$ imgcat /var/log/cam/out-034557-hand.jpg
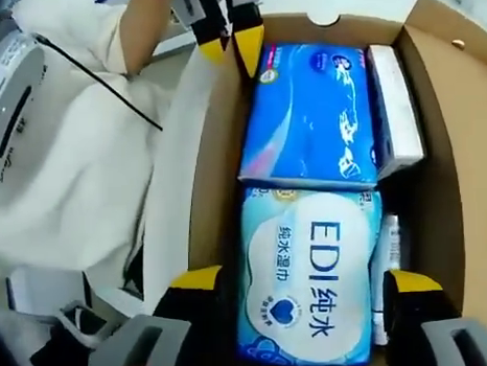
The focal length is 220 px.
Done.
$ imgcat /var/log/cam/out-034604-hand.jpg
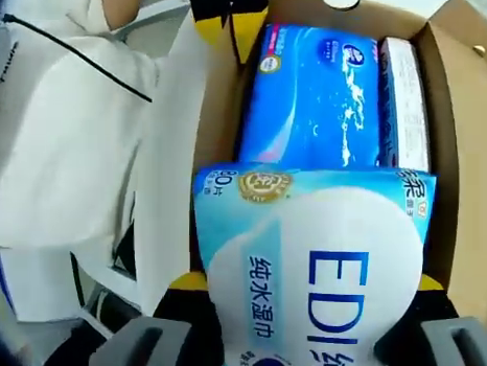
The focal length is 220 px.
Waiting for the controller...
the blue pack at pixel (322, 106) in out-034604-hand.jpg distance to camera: 13.2 centimeters
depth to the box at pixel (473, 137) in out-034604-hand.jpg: 8.5 centimeters
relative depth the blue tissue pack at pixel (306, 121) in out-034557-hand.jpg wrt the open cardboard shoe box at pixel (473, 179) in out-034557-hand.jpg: 6.9 centimeters
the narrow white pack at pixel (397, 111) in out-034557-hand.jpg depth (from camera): 12.6 centimeters
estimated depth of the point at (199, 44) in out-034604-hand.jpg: 22.4 centimeters
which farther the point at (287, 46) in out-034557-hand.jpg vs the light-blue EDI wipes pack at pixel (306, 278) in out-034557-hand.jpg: The point at (287, 46) in out-034557-hand.jpg
